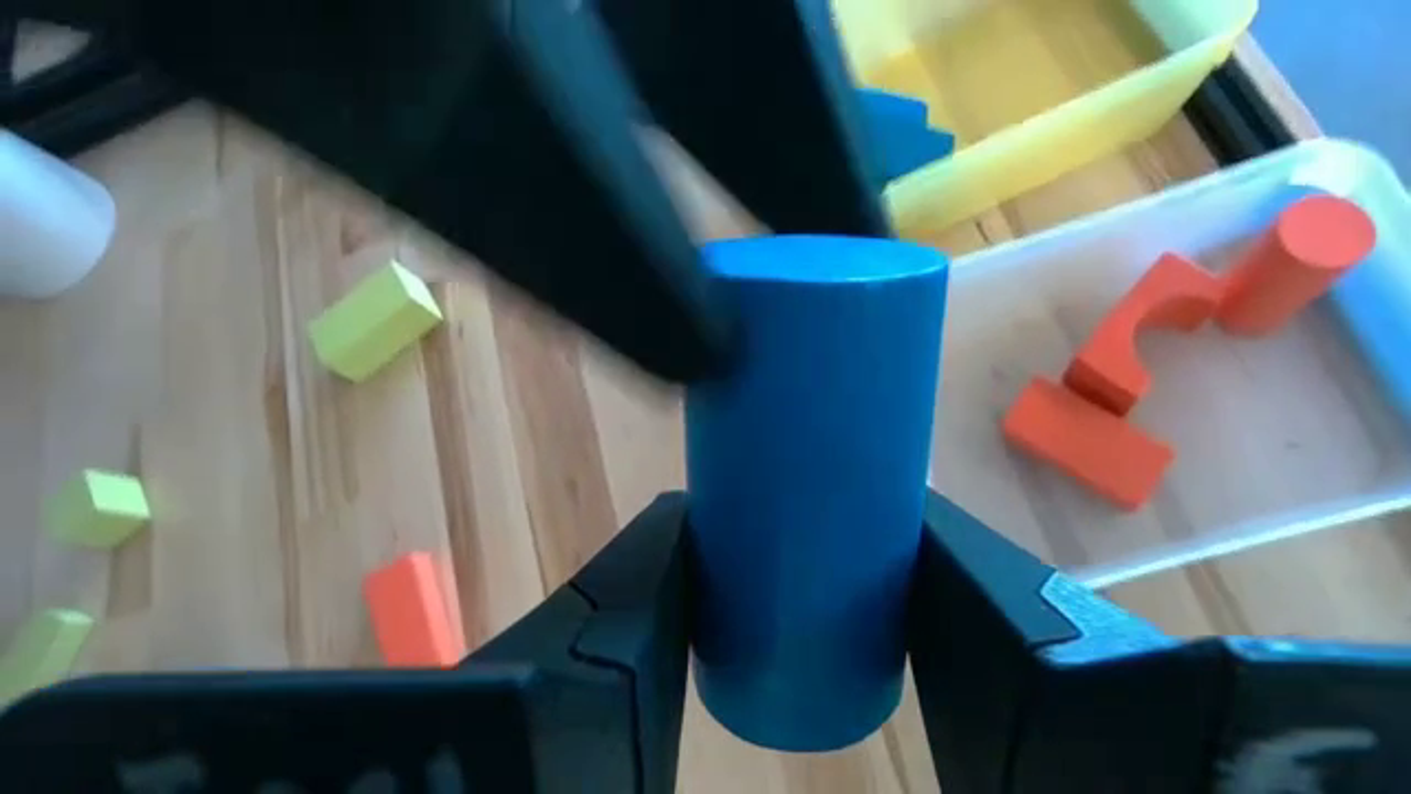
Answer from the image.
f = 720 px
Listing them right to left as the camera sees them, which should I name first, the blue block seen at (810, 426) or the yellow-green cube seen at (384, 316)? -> The blue block
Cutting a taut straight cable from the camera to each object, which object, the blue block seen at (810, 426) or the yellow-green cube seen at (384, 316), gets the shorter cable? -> The blue block
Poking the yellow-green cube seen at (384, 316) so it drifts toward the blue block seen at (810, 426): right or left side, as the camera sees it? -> Left
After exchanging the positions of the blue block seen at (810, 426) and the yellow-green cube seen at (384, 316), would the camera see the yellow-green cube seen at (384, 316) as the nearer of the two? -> Yes
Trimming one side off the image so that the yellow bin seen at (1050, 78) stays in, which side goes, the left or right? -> Left
